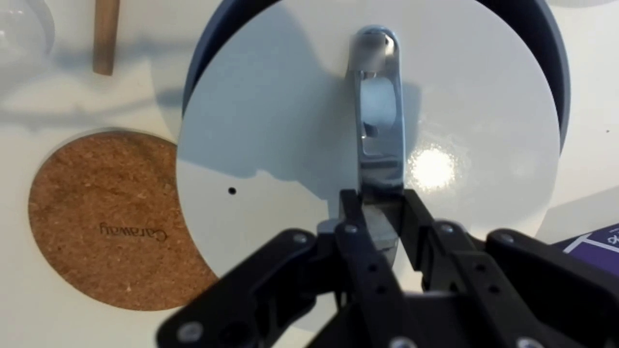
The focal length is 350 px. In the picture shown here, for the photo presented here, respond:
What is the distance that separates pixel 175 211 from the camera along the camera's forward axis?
0.318 metres

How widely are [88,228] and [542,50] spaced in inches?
14.62

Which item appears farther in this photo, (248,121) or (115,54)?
(115,54)

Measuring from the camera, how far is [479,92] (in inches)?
7.10

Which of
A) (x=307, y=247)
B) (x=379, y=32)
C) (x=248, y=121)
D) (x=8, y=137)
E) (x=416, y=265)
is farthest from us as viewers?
(x=8, y=137)

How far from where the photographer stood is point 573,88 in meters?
0.302

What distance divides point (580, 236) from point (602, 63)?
6.60 inches

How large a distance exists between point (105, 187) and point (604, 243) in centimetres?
45.9

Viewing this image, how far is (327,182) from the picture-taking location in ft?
0.638

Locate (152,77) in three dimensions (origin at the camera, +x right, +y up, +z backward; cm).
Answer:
(-13.0, 7.9, -28.8)

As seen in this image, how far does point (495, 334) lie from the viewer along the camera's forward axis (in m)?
0.073

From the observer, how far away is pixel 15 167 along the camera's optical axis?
31.1 cm

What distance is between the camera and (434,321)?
0.086 meters

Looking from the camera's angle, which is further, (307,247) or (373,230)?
(373,230)

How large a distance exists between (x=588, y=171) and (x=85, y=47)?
447mm

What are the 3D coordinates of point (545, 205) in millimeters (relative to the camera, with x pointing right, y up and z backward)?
(131, -17, -200)

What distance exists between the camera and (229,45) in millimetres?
173

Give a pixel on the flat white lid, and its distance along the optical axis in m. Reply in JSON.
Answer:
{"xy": [310, 136], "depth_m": 0.187}
